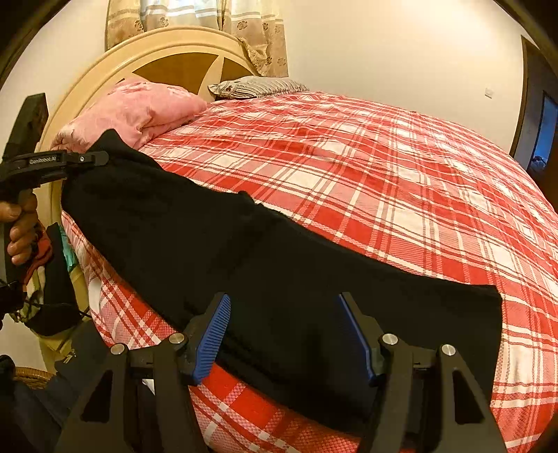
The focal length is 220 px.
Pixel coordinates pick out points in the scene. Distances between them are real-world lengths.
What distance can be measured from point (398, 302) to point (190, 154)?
1.498ft

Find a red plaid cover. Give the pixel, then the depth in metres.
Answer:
(366,167), 0.341 metres

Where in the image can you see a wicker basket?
(28,376)

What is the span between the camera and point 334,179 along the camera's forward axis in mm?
309

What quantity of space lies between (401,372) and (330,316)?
9.6 centimetres

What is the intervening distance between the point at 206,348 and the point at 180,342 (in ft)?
0.039

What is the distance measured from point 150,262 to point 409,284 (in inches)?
9.86

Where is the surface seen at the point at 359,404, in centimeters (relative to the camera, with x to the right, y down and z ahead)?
(5.0, 10.4, 10.0)

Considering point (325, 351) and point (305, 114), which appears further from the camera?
point (305, 114)

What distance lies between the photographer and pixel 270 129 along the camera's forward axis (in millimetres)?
499

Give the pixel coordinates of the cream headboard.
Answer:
[157, 56]

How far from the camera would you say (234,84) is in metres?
0.968

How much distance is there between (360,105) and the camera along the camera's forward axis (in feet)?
2.854

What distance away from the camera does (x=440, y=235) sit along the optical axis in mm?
222

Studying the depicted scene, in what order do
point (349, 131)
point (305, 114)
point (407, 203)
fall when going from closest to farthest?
point (407, 203) < point (349, 131) < point (305, 114)

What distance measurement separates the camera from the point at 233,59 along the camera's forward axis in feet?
3.213

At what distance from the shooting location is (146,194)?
0.773ft

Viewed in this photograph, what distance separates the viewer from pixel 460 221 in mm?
237

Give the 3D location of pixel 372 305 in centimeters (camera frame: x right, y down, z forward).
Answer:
(7.0, 5.0, 14.8)

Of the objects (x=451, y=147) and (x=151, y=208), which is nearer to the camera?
(x=151, y=208)

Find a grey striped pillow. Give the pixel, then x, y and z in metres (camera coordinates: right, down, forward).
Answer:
[255,85], at (-0.146, -0.860, 0.966)
